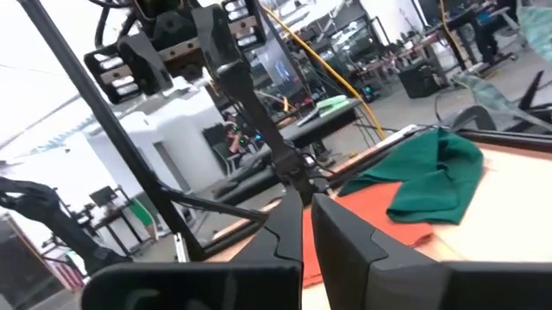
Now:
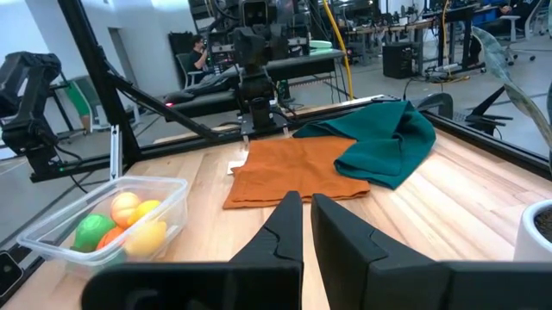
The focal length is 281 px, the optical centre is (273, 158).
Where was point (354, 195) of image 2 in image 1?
[418, 242]
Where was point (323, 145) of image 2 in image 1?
[370, 196]
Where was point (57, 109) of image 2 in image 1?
[126, 226]
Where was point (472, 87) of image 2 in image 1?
[509, 77]
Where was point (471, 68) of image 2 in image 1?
[498, 61]
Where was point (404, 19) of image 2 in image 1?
[409, 43]
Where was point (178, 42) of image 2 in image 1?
[211, 135]
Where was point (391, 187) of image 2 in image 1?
[453, 222]
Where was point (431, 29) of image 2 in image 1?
[439, 42]
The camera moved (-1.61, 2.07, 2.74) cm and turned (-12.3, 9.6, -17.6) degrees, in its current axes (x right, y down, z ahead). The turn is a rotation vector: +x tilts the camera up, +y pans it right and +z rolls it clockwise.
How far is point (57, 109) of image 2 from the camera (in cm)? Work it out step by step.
Match in image 1: (126, 226)
Lens distortion: small
With the camera's turn undone = (126, 226) rotated by (12.3, -9.6, 17.6) degrees = (56, 110)
Shift in x = 56 - 57 = -1 px, too small to triangulate
Estimated depth ≈ 362.2 cm
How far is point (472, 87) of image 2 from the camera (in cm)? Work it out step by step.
Match in image 1: (509, 77)
Lens distortion: small
With the camera's turn undone = (509, 77) rotated by (12.3, -9.6, 17.6) degrees = (469, 88)
Shift in x = 469 - 472 = -3 px, too small to triangulate
Estimated depth ≈ 334.6 cm
